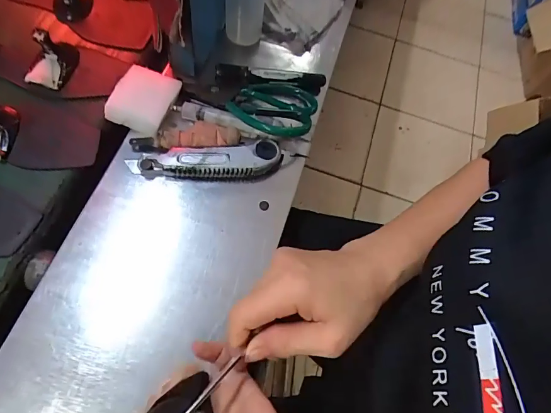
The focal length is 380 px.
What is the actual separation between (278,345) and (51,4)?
55.5cm

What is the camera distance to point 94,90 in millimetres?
481

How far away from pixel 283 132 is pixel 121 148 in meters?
0.179

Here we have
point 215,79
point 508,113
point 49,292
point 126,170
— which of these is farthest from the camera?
point 508,113

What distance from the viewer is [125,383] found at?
326mm

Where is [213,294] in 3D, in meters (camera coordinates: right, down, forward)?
(-0.060, 0.086, 0.371)

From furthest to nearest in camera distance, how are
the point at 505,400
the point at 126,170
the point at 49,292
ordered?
the point at 126,170 > the point at 49,292 > the point at 505,400

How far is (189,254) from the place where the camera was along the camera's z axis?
1.241ft

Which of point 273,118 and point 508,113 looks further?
point 508,113

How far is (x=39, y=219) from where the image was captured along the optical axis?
0.393 metres

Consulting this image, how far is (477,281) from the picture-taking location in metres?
0.222

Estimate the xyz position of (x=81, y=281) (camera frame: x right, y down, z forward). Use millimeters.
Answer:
(-182, 71, 358)

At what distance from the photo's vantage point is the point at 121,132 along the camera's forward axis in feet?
1.431

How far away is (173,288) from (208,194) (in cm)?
10.7

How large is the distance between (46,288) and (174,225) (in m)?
0.128

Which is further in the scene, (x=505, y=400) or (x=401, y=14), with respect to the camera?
(x=401, y=14)

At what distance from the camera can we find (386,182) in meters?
1.603

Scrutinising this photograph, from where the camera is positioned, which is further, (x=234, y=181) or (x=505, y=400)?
(x=234, y=181)

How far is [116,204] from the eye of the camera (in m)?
0.394

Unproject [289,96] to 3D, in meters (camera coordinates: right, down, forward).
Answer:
(0.018, -0.139, 0.479)

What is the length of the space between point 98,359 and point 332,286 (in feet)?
0.722

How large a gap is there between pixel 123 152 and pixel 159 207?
0.078 metres

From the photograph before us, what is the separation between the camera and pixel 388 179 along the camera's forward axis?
1597 millimetres
